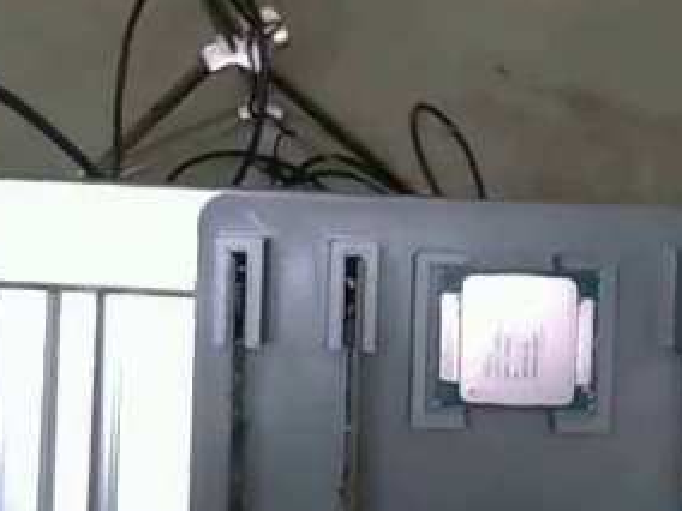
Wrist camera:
closer one? the surface at (30,145) / the surface at (181,502)
Use a full sentence.

Weighing the surface at (30,145) against the surface at (181,502) for camera distance, the nearer is the surface at (181,502).

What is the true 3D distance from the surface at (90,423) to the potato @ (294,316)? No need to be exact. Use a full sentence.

I don't see any potato in this image.

Where in the image can you see the processor chip?

(517,341)

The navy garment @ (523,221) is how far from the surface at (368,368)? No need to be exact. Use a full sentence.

There isn't a navy garment in this view.

